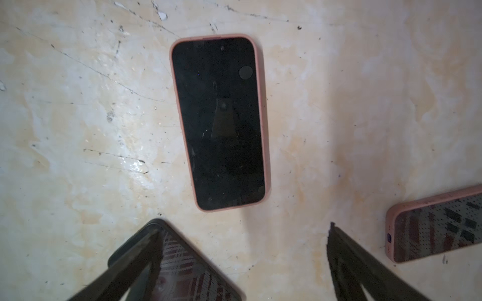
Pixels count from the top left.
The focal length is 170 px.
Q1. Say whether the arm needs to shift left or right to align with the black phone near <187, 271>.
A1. left

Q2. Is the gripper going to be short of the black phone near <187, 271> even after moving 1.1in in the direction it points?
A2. yes

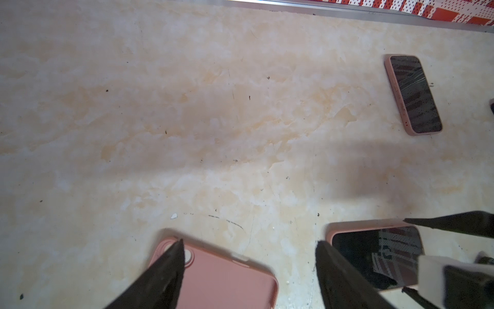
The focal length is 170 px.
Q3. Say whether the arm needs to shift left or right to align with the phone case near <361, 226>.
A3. right

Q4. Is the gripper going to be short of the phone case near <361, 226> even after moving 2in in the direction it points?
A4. yes

